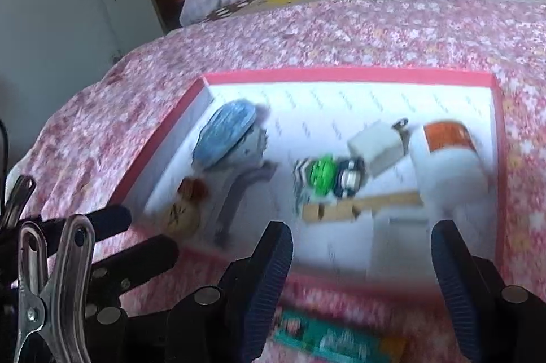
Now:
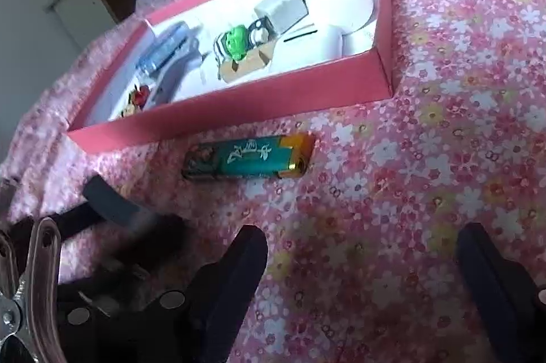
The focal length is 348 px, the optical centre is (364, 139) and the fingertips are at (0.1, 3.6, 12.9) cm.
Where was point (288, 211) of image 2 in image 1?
out of view
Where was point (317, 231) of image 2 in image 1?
out of view
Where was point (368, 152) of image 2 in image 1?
out of view
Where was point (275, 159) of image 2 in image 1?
[372, 361]
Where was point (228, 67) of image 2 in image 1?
[313, 211]
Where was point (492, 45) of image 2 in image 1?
out of view
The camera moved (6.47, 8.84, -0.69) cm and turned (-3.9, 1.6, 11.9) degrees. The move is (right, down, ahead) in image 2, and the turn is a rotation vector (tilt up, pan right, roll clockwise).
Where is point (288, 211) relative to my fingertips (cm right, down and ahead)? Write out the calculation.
Match in image 1: out of view, so can't triangulate
Estimated depth ≈ 15.5 cm
Right of the camera = (x - centre x) * depth / focal length = (288 - 364) * 15.5 / 348 = -3.4 cm
Down from the camera = (y - centre y) * depth / focal length = (211 - 139) * 15.5 / 348 = 3.2 cm
From the fingertips = (right, down, depth) - fingertips = (-3.4, 3.2, 15.5) - (0.1, 3.6, 12.9) = (-3.5, -0.4, 2.6) cm
Between the fingers? no
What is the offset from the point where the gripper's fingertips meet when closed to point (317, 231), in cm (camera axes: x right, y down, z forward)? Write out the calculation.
Match in image 1: out of view, so can't triangulate
Estimated depth ≈ 14.4 cm
Right of the camera ≈ -2.0 cm
Down from the camera ≈ 4.0 cm
From the fingertips = (right, down, depth) - fingertips = (-2.0, 4.0, 14.4) - (0.1, 3.6, 12.9) = (-2.1, 0.4, 1.5) cm
Between the fingers? maybe
